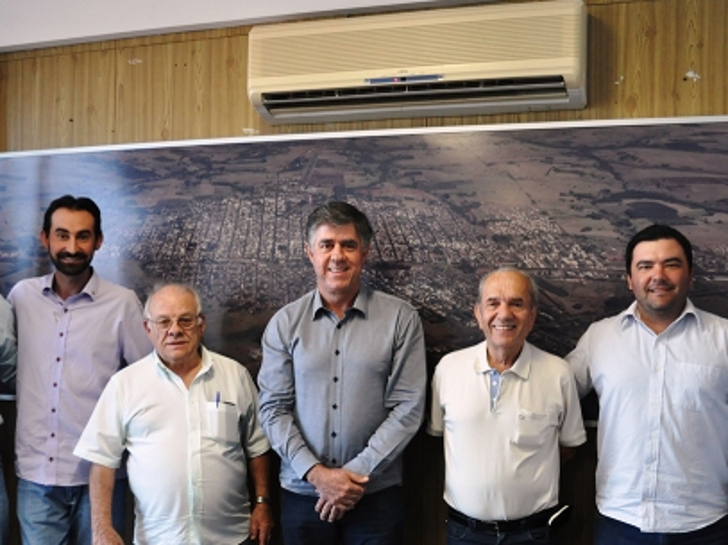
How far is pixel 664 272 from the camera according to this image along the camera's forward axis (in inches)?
94.2

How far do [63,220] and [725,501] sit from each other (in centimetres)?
259

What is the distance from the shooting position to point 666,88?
282cm

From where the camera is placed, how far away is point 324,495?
2.50 metres

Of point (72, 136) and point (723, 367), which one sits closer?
point (723, 367)

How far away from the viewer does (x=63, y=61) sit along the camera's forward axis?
360 centimetres

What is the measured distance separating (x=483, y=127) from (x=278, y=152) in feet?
2.88

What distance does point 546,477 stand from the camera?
240 cm

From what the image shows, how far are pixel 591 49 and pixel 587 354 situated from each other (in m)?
1.18

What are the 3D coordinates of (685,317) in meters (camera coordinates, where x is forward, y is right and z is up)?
(2.46, 1.05, -0.15)

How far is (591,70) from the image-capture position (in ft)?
9.50

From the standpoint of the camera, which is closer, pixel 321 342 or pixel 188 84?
pixel 321 342

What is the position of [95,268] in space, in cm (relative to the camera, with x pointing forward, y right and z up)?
(347, -124, 2)

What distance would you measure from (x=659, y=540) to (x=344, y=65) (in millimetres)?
2044

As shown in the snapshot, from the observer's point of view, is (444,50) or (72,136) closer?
(444,50)

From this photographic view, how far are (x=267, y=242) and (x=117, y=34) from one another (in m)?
1.22

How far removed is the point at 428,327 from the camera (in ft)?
9.96

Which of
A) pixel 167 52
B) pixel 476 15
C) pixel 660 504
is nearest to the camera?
pixel 660 504

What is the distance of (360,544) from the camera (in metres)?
2.57

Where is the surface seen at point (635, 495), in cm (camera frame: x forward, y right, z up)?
(238, 86, -71)

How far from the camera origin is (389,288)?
3074 mm

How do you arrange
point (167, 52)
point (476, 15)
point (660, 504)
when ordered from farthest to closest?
point (167, 52), point (476, 15), point (660, 504)

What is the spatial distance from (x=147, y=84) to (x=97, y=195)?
1.84ft
